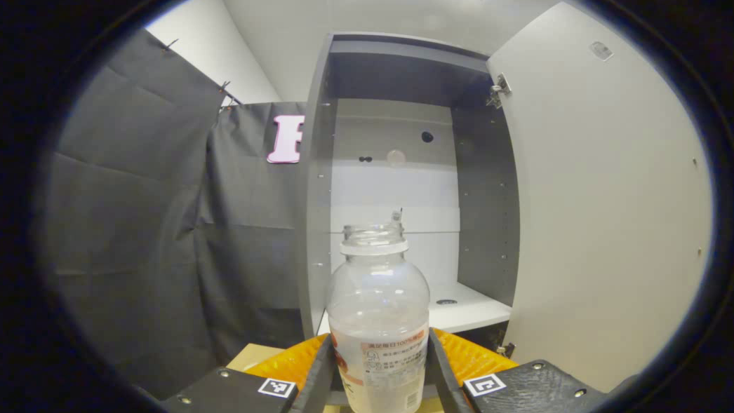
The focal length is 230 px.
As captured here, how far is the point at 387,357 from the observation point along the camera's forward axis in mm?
92

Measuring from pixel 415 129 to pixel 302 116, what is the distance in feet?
2.729

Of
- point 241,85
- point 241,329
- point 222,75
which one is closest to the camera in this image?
point 241,329

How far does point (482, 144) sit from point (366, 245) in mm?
500

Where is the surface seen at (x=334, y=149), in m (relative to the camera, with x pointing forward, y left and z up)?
(0.614, 0.093, 0.184)

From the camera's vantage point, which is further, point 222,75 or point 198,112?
point 222,75

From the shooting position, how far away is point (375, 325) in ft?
0.312

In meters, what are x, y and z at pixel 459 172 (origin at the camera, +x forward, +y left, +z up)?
(0.608, -0.270, 0.116)

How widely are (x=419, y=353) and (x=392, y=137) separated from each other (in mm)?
632

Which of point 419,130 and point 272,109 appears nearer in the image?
point 419,130

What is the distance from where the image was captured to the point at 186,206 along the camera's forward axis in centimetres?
77.0

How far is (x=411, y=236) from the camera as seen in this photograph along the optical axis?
598mm

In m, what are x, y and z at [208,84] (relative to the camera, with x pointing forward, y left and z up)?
(0.862, 0.924, 0.816)

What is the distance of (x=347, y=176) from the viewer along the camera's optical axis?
606 millimetres

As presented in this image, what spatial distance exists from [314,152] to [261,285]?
2.585 feet

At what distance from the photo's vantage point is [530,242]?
11.74 inches

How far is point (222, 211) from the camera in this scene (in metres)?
0.880

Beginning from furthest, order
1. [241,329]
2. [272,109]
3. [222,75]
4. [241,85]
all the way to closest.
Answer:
[241,85] > [222,75] > [272,109] > [241,329]

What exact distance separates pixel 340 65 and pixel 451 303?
65.4cm

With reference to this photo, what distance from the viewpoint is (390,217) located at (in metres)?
0.600

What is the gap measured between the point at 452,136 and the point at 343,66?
0.413 m

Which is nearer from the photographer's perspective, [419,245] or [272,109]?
[419,245]

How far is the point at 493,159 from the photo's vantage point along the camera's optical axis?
1.414 ft
